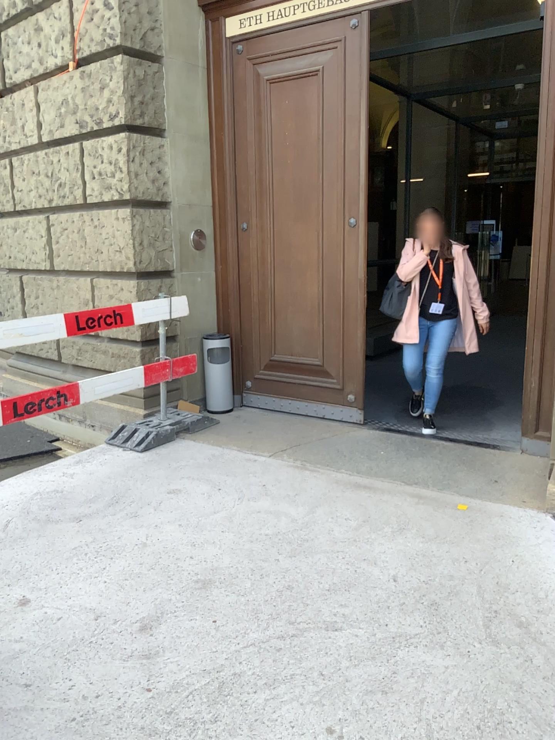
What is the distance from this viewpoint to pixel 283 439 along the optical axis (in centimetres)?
429

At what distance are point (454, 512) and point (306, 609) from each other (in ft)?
3.56

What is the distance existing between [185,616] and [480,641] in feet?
3.64

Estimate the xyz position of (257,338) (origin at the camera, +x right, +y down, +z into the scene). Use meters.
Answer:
(-0.17, -0.24, 4.99)

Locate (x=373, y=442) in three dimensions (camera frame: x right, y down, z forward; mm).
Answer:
(640, 506, 4180)

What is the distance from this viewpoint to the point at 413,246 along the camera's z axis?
14.4 feet

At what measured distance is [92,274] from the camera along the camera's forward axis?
4672 millimetres

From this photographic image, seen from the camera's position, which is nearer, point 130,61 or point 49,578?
point 49,578

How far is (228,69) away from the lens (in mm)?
4660

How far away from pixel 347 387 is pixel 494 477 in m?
1.38

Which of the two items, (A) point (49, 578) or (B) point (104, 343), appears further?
(B) point (104, 343)

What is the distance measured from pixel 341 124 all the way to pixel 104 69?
173 cm

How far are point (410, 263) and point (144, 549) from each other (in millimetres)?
2709

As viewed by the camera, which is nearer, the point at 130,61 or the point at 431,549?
the point at 431,549

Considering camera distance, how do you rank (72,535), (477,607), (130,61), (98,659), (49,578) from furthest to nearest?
(130,61) → (72,535) → (49,578) → (477,607) → (98,659)

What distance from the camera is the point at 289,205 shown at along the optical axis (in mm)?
4598

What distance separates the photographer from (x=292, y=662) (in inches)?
84.4

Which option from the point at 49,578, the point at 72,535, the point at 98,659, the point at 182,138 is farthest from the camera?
the point at 182,138

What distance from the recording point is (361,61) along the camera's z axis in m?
4.14

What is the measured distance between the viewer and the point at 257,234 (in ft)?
15.7

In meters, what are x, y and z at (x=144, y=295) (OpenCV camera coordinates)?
(-1.01, -0.55, 4.62)

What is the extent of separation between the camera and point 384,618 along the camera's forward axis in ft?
7.72

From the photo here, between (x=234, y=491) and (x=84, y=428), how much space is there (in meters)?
1.58
